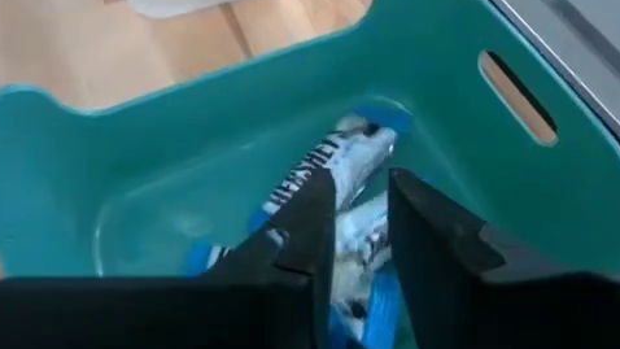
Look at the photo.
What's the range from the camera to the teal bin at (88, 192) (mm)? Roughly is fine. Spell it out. One hundred eighty-five millimetres
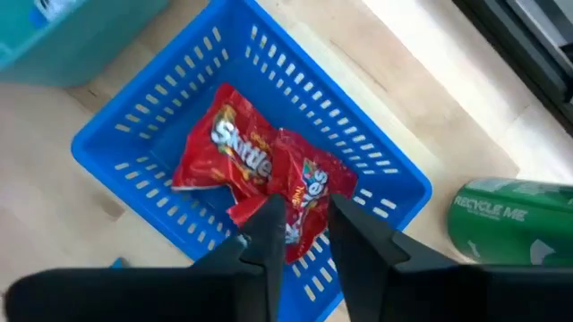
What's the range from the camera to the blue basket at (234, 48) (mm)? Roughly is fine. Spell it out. One hundred eighty-two millimetres
